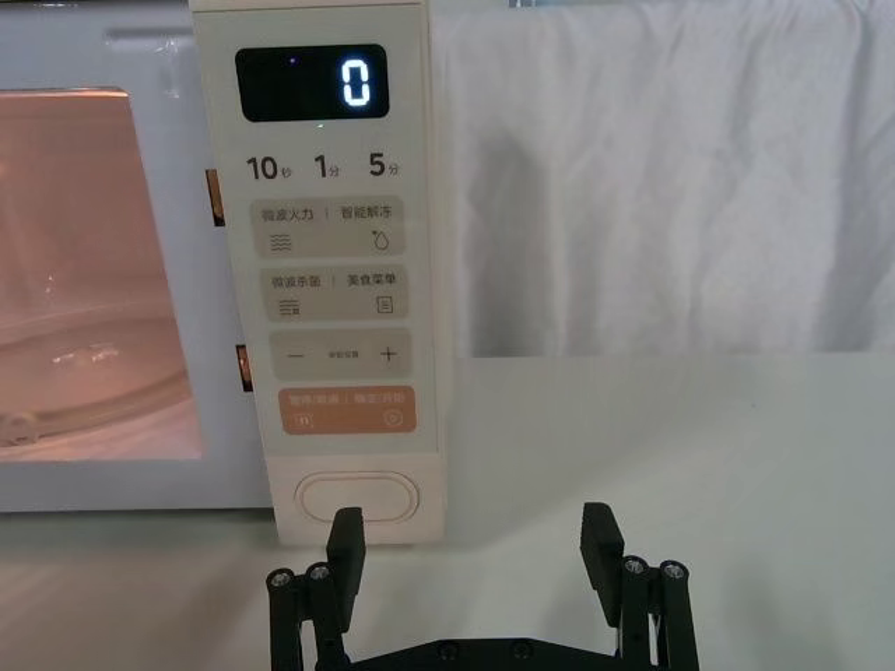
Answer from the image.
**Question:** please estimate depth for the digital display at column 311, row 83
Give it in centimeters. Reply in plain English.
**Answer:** Looking through the camera, the digital display at column 311, row 83 is about 19.2 centimeters away.

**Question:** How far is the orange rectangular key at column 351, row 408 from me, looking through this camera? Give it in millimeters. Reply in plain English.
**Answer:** The orange rectangular key at column 351, row 408 has a depth from the camera of 239 millimeters.

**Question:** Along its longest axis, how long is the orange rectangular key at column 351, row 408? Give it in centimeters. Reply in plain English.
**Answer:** Measured end to end, the orange rectangular key at column 351, row 408 is approximately 5.9 centimeters.

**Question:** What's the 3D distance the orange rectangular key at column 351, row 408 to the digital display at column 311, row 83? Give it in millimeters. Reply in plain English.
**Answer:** Between the orange rectangular key at column 351, row 408 and the digital display at column 311, row 83, the distance is 129 millimeters.

